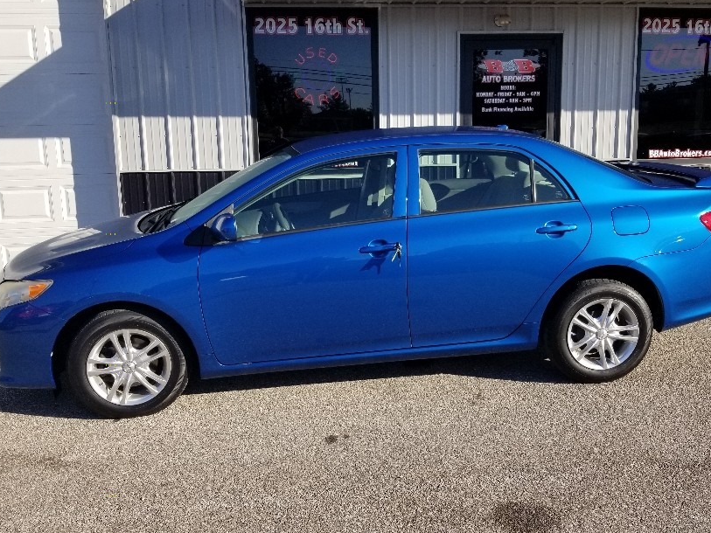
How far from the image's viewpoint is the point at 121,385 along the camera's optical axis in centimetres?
434

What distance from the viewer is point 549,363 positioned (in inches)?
200

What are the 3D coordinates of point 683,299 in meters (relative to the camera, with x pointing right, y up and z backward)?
(2.07, -0.21, -4.67)

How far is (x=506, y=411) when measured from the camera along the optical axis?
169 inches

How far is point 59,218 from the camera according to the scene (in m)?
8.05

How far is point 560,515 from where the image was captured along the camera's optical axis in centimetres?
322

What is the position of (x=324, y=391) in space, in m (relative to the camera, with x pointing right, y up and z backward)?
(-0.19, -0.78, -4.72)

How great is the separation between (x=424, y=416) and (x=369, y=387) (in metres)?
0.57

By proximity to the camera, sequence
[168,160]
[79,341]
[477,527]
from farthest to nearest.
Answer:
[168,160]
[79,341]
[477,527]

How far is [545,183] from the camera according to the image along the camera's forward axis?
182 inches

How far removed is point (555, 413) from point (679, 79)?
229 inches

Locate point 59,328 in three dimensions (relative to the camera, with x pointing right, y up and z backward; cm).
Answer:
(-165, -35, -424)

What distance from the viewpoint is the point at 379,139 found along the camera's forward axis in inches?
182

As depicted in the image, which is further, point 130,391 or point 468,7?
point 468,7

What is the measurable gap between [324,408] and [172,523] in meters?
1.34

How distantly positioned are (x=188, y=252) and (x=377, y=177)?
120 cm

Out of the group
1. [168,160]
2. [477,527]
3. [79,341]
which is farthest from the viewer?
[168,160]

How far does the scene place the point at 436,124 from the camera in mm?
8444

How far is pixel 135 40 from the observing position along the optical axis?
7.70 meters

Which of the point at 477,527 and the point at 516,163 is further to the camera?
the point at 516,163

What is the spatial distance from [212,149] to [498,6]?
347cm

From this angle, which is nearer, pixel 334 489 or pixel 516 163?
pixel 334 489

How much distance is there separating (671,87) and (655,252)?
474cm
